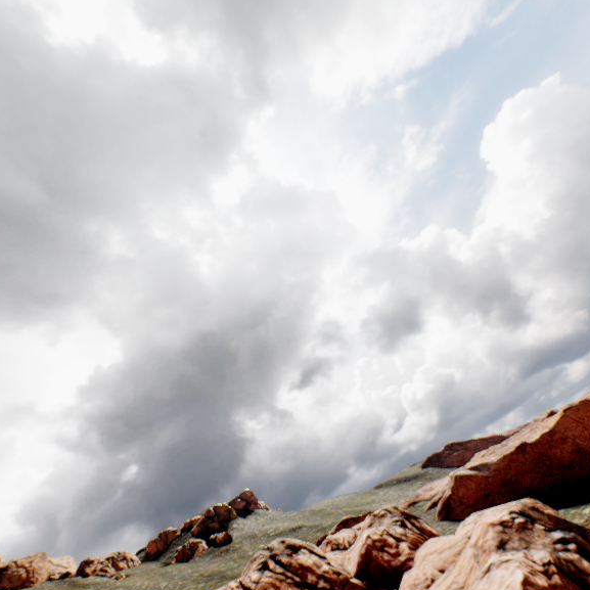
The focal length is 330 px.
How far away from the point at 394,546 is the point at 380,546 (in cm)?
182

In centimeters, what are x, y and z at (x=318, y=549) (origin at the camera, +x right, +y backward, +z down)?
(279, -4220, 3236)

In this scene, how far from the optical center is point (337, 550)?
48.3 meters

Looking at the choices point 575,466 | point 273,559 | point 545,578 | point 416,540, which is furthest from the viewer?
point 575,466

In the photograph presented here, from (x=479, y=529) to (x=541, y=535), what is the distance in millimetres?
4739

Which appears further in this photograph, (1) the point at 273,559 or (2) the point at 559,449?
(2) the point at 559,449

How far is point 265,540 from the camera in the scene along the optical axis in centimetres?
6864

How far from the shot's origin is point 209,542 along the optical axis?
72179 mm

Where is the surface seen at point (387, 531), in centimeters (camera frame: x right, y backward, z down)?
(1109, -4102, 2896)

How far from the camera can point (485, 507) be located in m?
51.2

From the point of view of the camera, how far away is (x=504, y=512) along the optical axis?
26141 millimetres

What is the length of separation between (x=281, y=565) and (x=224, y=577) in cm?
2591

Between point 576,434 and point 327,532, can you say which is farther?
point 327,532

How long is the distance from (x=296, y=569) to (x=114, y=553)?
61113 mm

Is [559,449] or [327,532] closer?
[559,449]

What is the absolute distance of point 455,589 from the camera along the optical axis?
24134mm

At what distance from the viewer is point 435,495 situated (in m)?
65.8

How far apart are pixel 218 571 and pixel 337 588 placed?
34.1 metres

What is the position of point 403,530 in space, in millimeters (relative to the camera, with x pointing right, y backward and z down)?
(13186, -41383, 29037)

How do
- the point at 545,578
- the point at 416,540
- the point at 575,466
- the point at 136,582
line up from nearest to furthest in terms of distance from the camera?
1. the point at 545,578
2. the point at 416,540
3. the point at 575,466
4. the point at 136,582

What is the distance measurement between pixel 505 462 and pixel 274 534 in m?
48.9

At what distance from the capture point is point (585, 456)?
49760 mm

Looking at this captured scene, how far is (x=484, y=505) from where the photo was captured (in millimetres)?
51235
